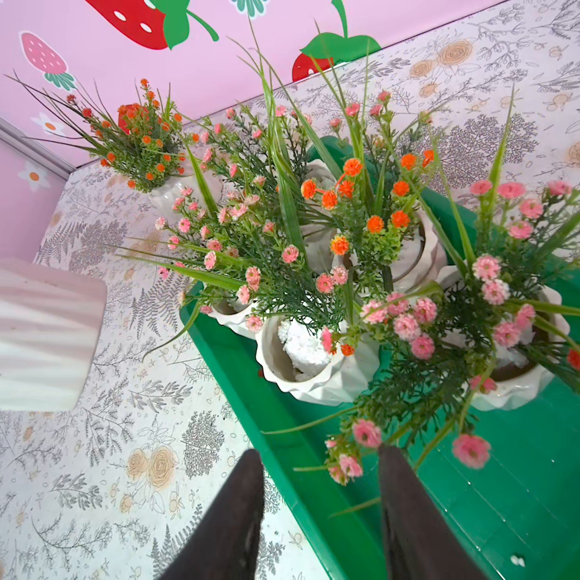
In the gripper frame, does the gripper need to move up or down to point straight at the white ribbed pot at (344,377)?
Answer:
Down.
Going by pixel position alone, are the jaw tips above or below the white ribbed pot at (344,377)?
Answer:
Below.
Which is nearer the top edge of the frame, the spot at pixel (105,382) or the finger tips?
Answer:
The spot at pixel (105,382).
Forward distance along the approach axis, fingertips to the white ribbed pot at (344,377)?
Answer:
13.3 cm.
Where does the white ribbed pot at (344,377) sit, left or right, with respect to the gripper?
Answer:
Right.
